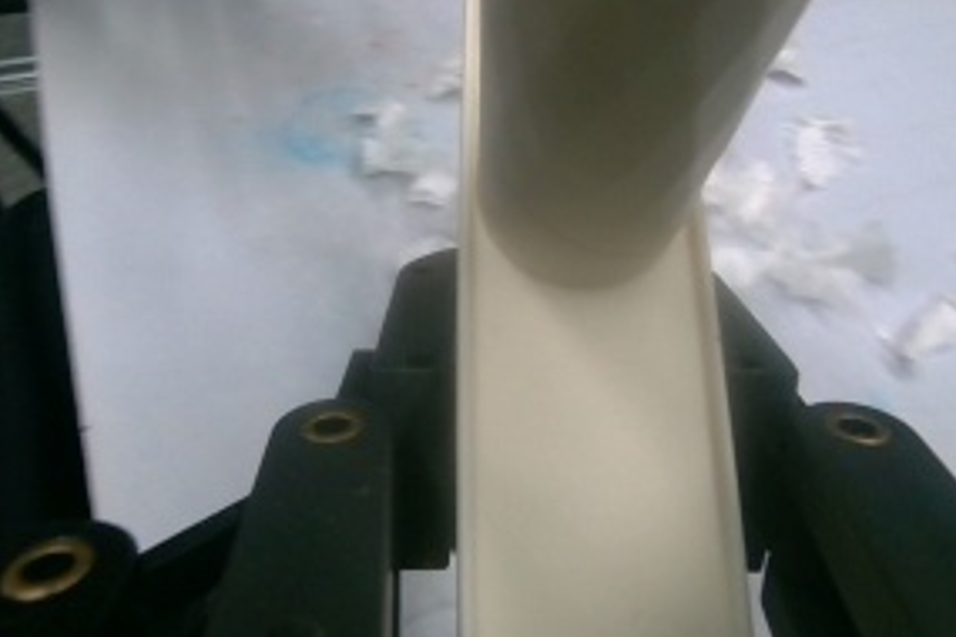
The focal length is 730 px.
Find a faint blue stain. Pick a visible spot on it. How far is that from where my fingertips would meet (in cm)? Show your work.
Where the fingertips would meet: pixel (549, 347), depth ≈ 11.2 cm
Faint blue stain: pixel (316, 132), depth ≈ 27.7 cm
Forward = object depth − fingertip depth = 27.7 − 11.2 = 16.5 cm
Right of the fingertips ≈ -7.5 cm
Down from the fingertips ≈ -7.0 cm
Distance = √(forward² + right² + down²) = √(16.5² + (-7.5)² + (-7.0)²) = 19.4 cm
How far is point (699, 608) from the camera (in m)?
0.067
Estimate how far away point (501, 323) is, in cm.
8.5
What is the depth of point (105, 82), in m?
0.281
